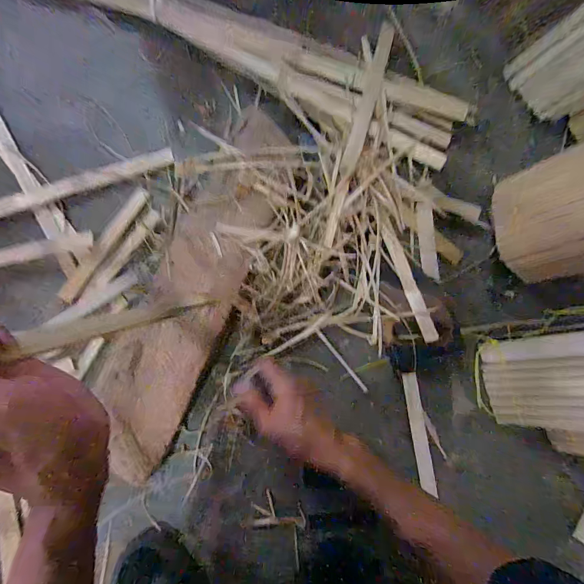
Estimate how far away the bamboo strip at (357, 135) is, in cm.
50.6
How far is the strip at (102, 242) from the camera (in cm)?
51.7
